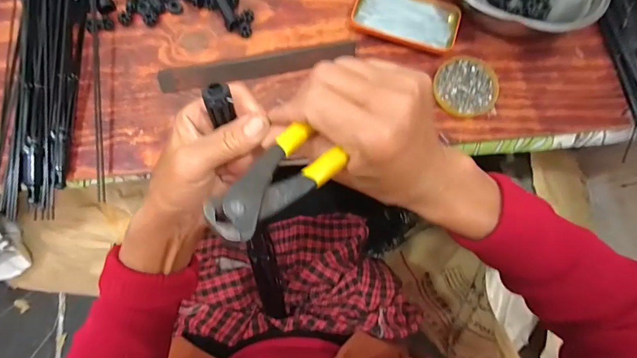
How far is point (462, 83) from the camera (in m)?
0.474
